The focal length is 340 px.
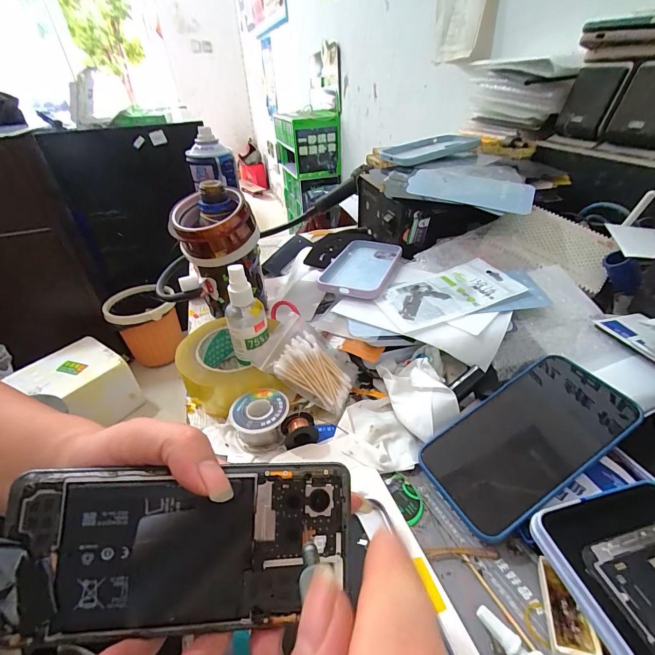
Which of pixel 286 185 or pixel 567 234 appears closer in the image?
pixel 567 234

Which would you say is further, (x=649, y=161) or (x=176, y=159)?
(x=176, y=159)

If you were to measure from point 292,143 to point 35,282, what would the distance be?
1164mm

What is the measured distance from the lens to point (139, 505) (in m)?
0.165

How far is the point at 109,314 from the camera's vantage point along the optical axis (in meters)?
1.279

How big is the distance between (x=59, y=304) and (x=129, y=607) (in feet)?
4.878

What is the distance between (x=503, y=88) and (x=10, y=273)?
1610 millimetres

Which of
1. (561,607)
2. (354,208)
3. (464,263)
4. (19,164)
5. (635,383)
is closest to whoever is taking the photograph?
(561,607)

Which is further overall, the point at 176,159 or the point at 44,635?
the point at 176,159

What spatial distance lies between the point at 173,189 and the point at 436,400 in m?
1.290

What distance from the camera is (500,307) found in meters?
0.348

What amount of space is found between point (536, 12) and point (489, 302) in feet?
2.495

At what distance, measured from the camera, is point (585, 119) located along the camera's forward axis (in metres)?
0.508

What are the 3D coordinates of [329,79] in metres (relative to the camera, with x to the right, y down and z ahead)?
(0.011, -1.247, 1.703)

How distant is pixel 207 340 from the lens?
379 millimetres

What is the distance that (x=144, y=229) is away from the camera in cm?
130.8

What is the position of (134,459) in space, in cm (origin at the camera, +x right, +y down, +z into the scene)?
(-9.6, 6.6, 16.9)

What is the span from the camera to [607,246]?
0.414 meters

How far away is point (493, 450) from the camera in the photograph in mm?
326

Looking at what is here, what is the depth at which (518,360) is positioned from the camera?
31.8cm

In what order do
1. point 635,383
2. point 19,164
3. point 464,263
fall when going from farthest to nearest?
point 19,164 > point 464,263 > point 635,383

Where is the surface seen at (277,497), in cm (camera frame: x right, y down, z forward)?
(-2.6, 8.7, 17.4)

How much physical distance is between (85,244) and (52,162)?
30.1 cm
